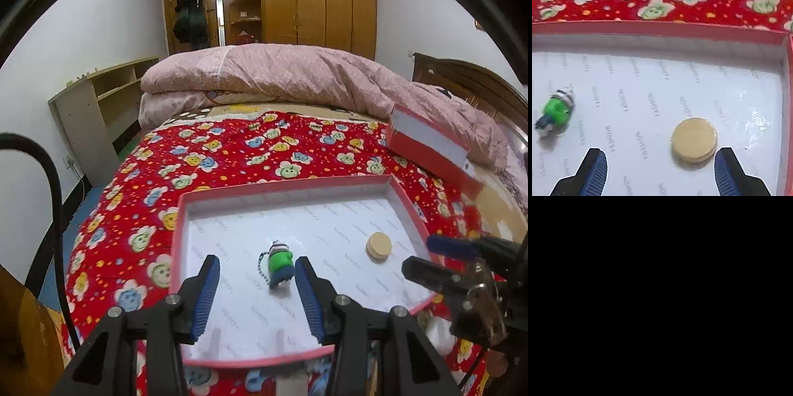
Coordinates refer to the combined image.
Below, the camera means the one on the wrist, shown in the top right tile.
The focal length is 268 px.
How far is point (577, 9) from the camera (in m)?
0.336
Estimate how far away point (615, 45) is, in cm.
25.1
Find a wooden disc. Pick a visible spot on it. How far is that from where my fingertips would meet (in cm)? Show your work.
Where the fingertips would meet: pixel (664, 159), depth: about 12.9 cm
Wooden disc: pixel (694, 141), depth: about 17.6 cm
Forward = object depth - fingertip depth = 17.6 - 12.9 = 4.7 cm
Right of the fingertips: about 2.0 cm
Down from the fingertips: about 0.1 cm
Total distance = sqrt(forward^2 + right^2 + down^2) = sqrt(4.7^2 + 2.0^2 + 0.1^2) = 5.1 cm
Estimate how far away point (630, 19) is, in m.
0.292
